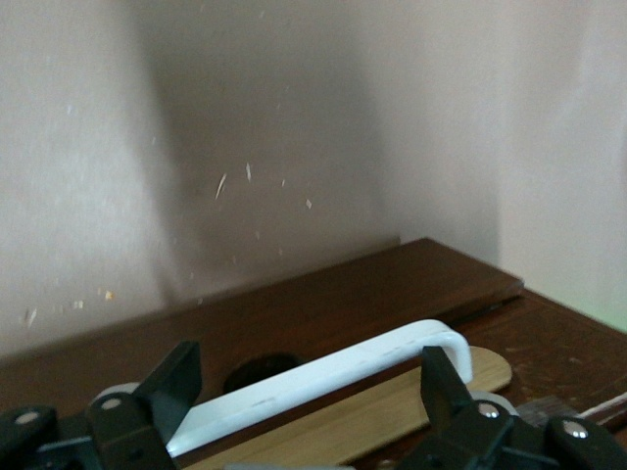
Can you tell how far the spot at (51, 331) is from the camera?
24.8 cm

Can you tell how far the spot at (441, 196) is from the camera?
32.5 cm

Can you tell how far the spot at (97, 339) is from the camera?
24.6 cm

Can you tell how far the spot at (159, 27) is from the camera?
22.5 cm

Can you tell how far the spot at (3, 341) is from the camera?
24.0 cm

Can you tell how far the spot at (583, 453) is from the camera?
8.7 cm

